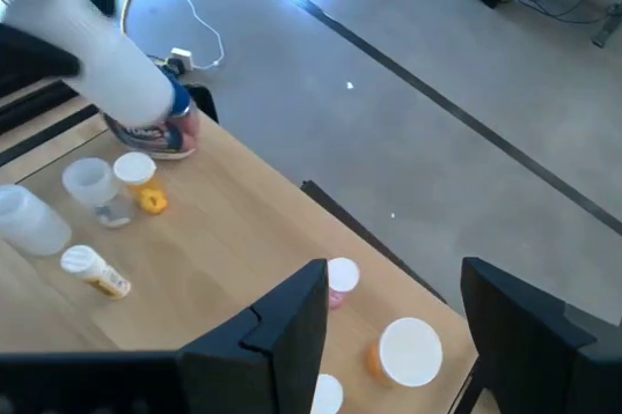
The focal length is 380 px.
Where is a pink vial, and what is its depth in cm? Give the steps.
Location: (343, 272)
Endpoints: (344, 258), (344, 298)
Apparent span = 298 − 258 = 40 px
True span ≈ 3.0 cm
Distance from the camera = focal length × true span / apparent span = 380 × 3.0 / 40 = 28.5 cm
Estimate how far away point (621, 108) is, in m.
2.212
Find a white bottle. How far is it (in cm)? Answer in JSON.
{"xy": [122, 82], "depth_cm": 24.9}
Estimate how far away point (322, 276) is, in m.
0.094
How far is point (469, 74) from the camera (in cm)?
206.3
